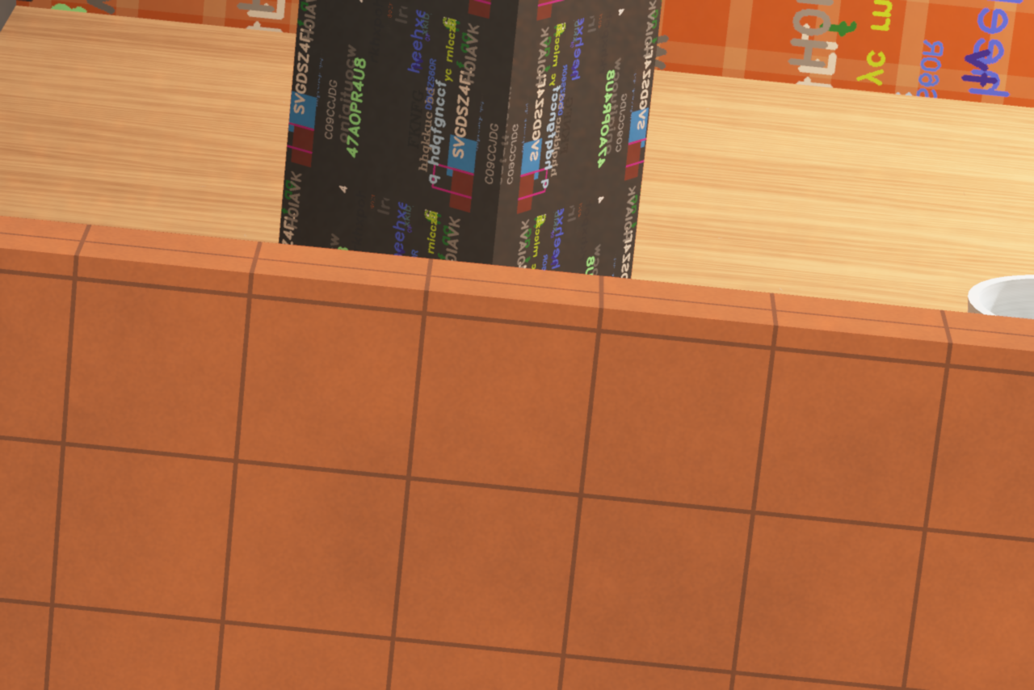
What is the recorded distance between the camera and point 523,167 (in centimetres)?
112.9

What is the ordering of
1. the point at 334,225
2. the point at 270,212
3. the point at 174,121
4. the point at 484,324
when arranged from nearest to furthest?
1. the point at 484,324
2. the point at 334,225
3. the point at 270,212
4. the point at 174,121

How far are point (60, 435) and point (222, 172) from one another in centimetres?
87.9

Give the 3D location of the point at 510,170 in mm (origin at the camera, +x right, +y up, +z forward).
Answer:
(-2, 46, 1124)

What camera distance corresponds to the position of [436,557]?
0.773 m

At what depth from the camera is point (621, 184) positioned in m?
1.174

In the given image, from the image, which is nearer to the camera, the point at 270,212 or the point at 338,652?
the point at 338,652

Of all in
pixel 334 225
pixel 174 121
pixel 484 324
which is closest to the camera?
pixel 484 324

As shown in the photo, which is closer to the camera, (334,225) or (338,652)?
(338,652)

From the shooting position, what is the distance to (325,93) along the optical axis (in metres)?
1.148

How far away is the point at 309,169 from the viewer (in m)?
1.157

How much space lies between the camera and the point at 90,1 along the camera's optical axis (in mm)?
1865

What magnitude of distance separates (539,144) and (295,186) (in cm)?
7.3

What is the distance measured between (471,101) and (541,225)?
1.71 inches

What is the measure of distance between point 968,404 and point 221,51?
1.091 metres

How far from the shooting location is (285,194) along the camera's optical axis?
1.163m

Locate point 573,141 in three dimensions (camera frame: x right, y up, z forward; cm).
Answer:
(1.5, 5.5, 114.7)

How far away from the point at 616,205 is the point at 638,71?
38mm

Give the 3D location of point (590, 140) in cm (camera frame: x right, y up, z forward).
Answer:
(2.0, 5.5, 115.4)

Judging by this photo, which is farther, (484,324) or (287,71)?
(287,71)

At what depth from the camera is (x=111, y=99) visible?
173.0cm

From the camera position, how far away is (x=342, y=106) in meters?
1.146

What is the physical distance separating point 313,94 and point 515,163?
0.064 metres
